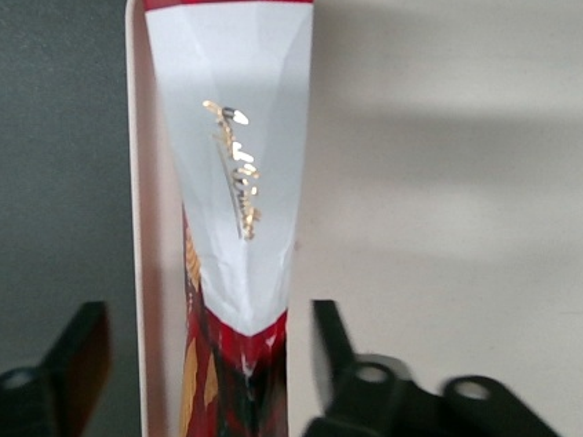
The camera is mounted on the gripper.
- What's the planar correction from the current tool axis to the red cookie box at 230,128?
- Right 0.9 cm / up 6.5 cm
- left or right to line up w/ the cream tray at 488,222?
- Right
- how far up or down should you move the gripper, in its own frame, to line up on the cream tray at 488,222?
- Up 0.9 cm
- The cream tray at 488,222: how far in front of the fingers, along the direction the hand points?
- Approx. 6.9 cm
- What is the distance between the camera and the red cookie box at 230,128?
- Approx. 10.6 cm
